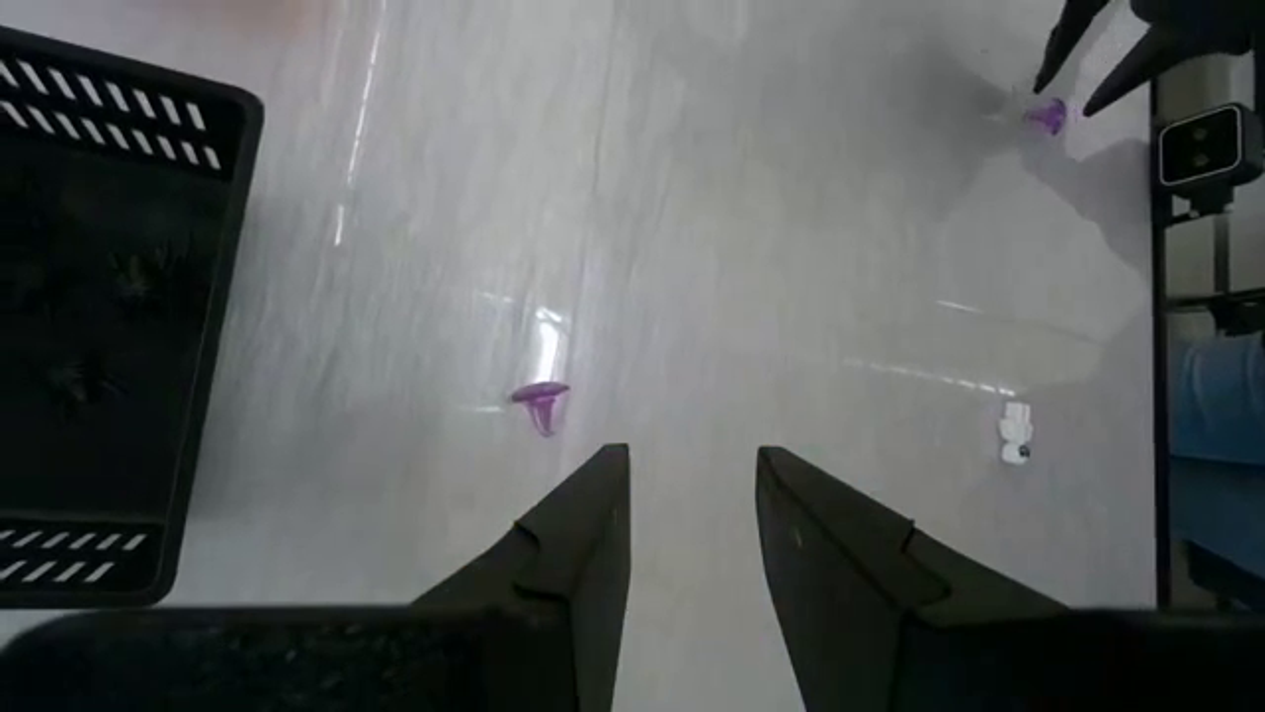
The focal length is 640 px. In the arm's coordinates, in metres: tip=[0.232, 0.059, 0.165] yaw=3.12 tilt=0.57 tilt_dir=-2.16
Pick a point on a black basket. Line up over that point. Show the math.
Black basket: at (129, 137)
Spot straight below the gripper: (531, 455)
Gap right in the image ≈ -0.142 m
Gap up in the image ≈ 0.108 m
Image right, in the arm's axes = (cos(yaw), sin(yaw)) = (cos(3.12), sin(3.12)) = (-1.000, 0.022)
Image up, in the arm's axes = (-sin(yaw), cos(yaw)) = (-0.022, -1.000)
Move = gap right × image right + gap up × image up = -0.142 × (-1.000, 0.022) + 0.108 × (-0.022, -1.000) = (0.140, -0.111) m
New position = tip + move = (0.232, 0.059) + (0.140, -0.111) = (0.372, -0.052) m
Distance to move = √(0.140² + (-0.111)²) = 0.179 m
Lined up before the move (within 0.02 m)? 0.179 ≥ 0.02, so no
